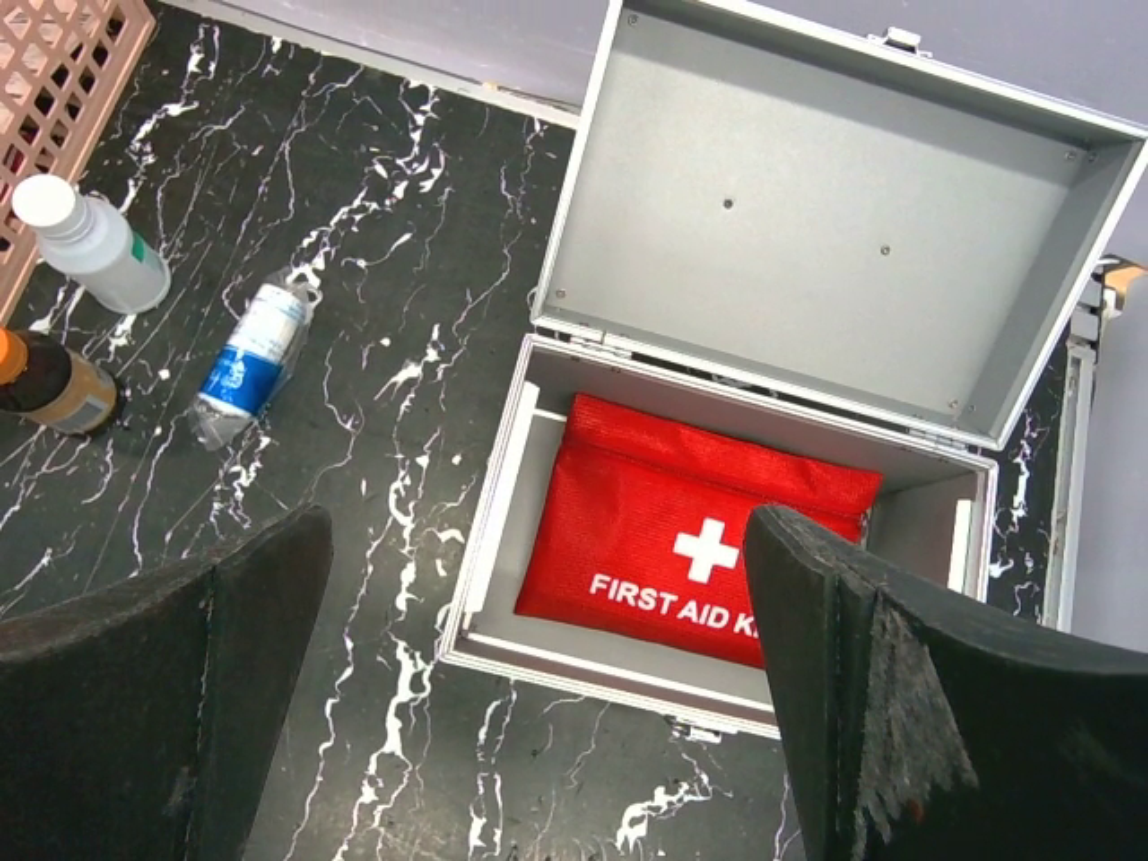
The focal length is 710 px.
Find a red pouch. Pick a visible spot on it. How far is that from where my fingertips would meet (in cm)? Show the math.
Where the fingertips would meet: pixel (536, 516), depth ≈ 14.9 cm
Red pouch: pixel (652, 497), depth ≈ 40.5 cm
Ahead = object depth - fingertip depth = 40.5 - 14.9 = 25.6 cm
Right of the fingertips ≈ 5.2 cm
Down from the fingertips ≈ 1.8 cm
Total distance = √(ahead² + right² + down²) = √(25.6² + 5.2² + 1.8²) = 26.2 cm
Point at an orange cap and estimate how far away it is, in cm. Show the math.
Location: (13, 350)
Opposite edges: (14, 334), (14, 379)
Apparent span = 379 - 334 = 45 px
Actual span ≈ 2.2 cm
Distance from the camera = focal length · actual span / apparent span = 710 · 2.2 / 45 = 34.7 cm
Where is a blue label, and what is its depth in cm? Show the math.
Location: (241, 377)
Opposite edges: (230, 405), (252, 354)
Apparent span = √((252 - 230)² + (405 - 354)²) = 56 px
Actual span ≈ 3.3 cm
Distance from the camera = focal length · actual span / apparent span = 710 · 3.3 / 56 = 41.8 cm
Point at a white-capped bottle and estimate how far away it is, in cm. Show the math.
Location: (85, 241)
Opposite edges: (61, 272), (119, 213)
Apparent span = √((119 - 61)² + (272 - 213)²) = 83 px
Actual span ≈ 4.4 cm
Distance from the camera = focal length · actual span / apparent span = 710 · 4.4 / 83 = 37.6 cm
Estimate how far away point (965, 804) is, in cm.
7.1
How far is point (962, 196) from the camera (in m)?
0.356
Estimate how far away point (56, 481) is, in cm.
41.5
